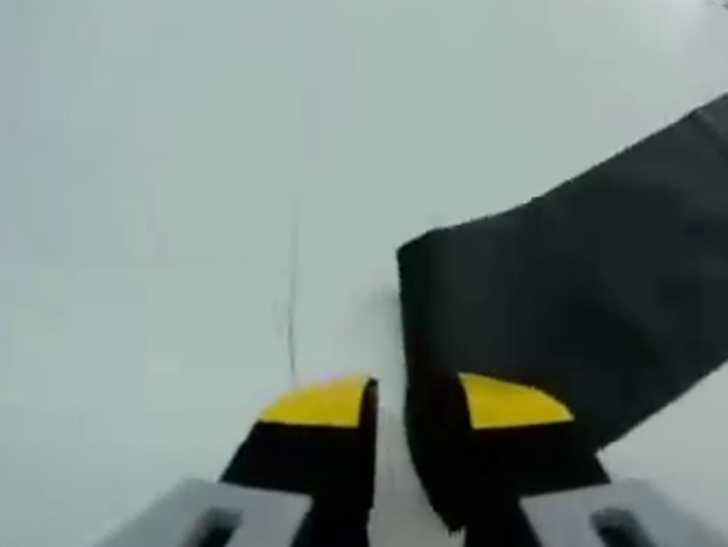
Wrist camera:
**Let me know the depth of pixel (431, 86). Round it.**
23 cm

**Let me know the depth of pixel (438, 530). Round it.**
12 cm

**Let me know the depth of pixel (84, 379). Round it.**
15 cm

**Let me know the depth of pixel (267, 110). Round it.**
22 cm

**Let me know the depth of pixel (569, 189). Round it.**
19 cm

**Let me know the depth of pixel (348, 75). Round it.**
24 cm

